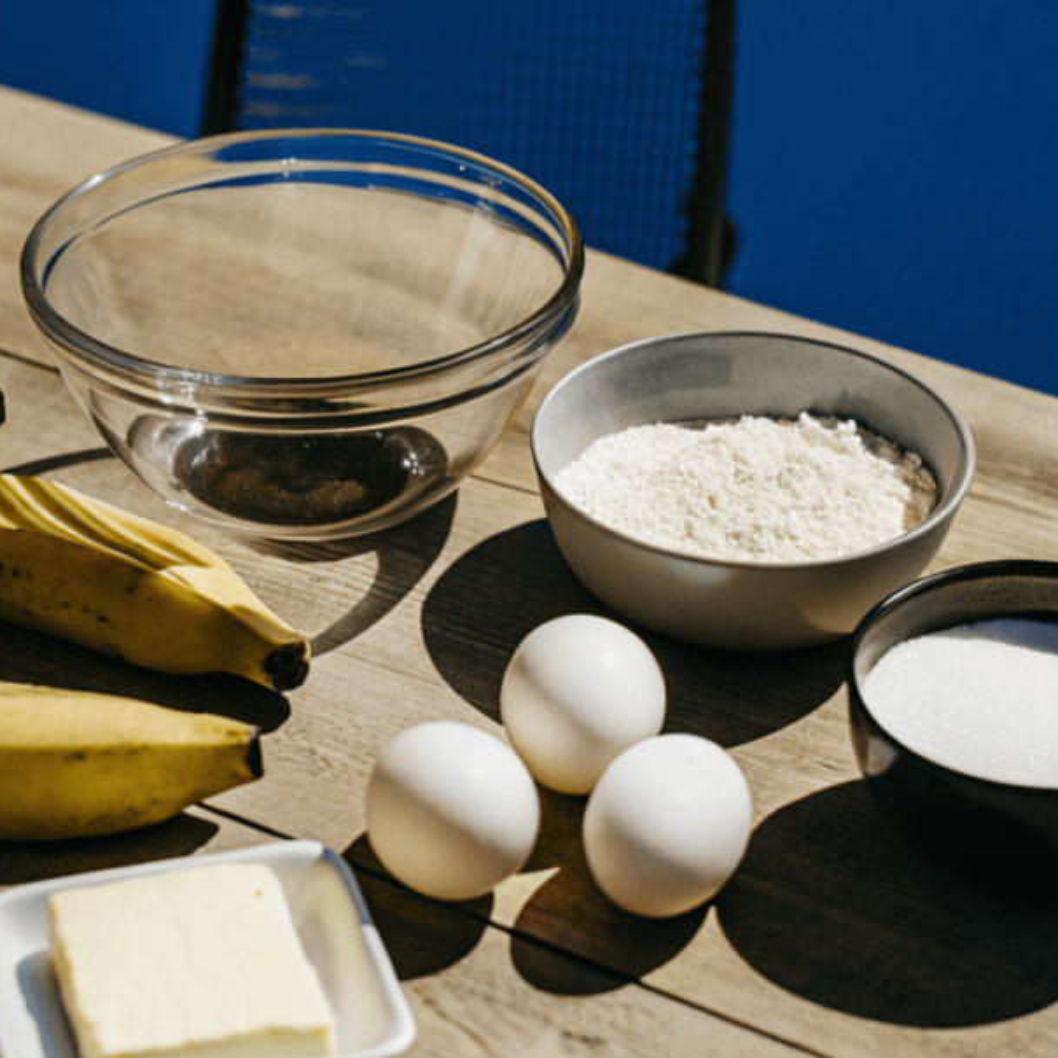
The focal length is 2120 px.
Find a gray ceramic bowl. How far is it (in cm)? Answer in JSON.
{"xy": [723, 399], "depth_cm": 67.4}
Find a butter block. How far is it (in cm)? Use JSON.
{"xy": [187, 974], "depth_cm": 48.4}
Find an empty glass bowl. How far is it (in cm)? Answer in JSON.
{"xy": [301, 319], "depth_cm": 76.7}
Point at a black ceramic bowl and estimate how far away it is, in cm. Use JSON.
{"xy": [1048, 812], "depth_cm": 50.9}
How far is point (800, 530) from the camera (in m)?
0.60
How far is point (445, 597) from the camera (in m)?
0.65
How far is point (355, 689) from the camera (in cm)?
61.2
